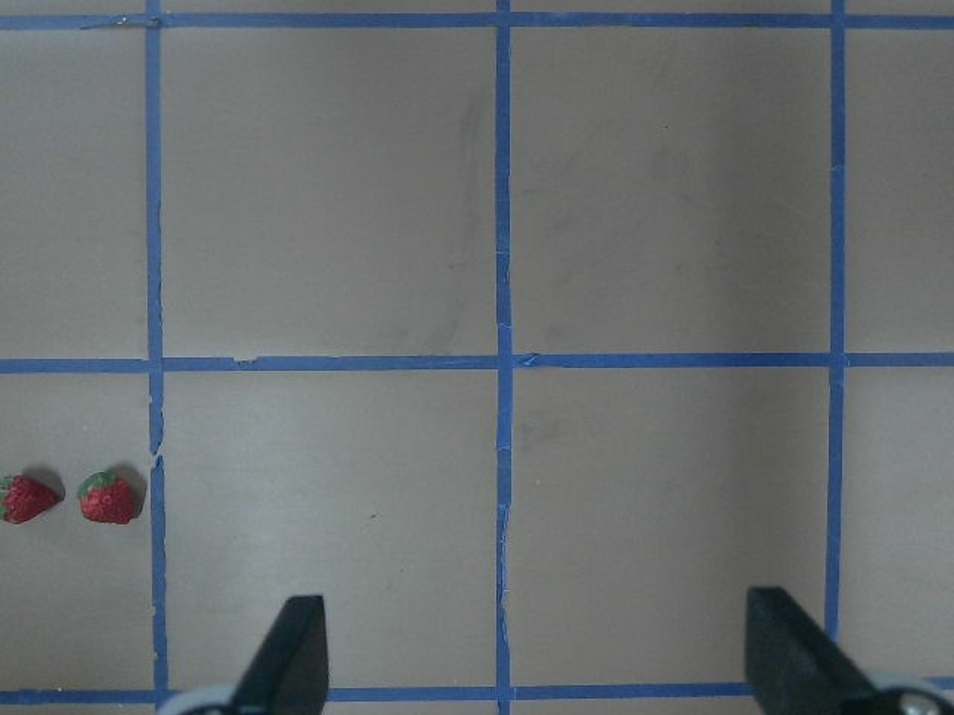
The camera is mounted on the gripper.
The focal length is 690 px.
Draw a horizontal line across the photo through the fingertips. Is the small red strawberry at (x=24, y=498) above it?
Yes.
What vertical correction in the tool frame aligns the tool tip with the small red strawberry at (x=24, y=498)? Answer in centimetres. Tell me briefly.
The gripper should go 6.6cm down.
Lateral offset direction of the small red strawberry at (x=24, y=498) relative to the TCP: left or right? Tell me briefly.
Left, that's it.
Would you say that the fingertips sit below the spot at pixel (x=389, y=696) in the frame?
No.
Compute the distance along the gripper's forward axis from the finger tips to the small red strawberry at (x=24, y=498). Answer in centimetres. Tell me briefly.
The small red strawberry at (x=24, y=498): 29.2cm.
